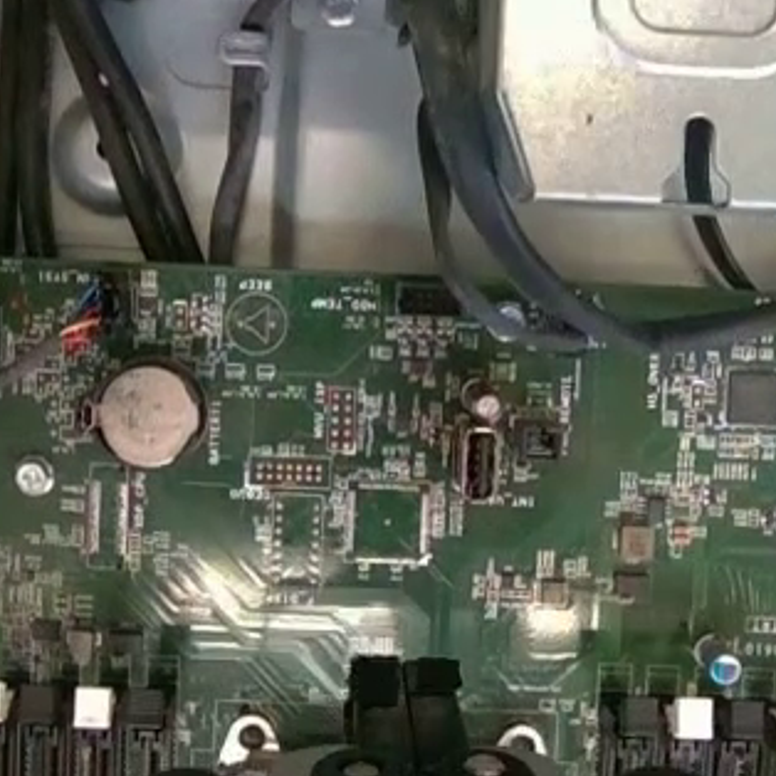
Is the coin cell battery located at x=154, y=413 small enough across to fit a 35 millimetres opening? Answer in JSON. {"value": true}
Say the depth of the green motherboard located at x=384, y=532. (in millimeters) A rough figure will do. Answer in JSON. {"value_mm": 201}
